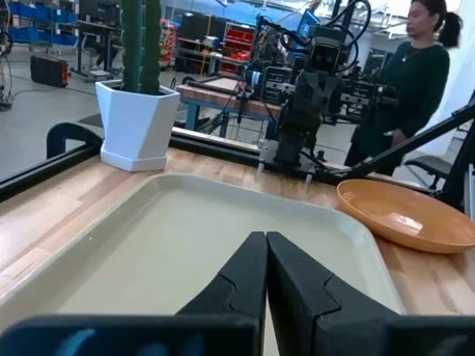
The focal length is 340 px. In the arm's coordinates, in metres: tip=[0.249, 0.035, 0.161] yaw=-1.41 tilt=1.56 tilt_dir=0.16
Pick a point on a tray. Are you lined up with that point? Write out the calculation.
Tray: at (144, 258)
Going straight down, the gripper lands: below the picture
Error right in the picture ≈ -0.088 m
Error up in the picture ≈ 0.231 m
Picture right, in the arm's axes = (cos(yaw), sin(yaw)) = (cos(-1.41), sin(-1.41)) = (0.160, -0.987)
Picture up, in the arm's axes = (-sin(yaw), cos(yaw)) = (0.987, 0.160)
Move = error right * picture right + error up * picture up = -0.088 * (0.160, -0.987) + 0.231 * (0.987, 0.160) = (0.214, 0.124) m
New position = tip + move = (0.249, 0.035) + (0.214, 0.124) = (0.463, 0.159) m
Length of the move = sqrt(0.214^2 + 0.124^2) = 0.247 m
Lined up (within 0.02 m)? 0.247 >= 0.02, so no
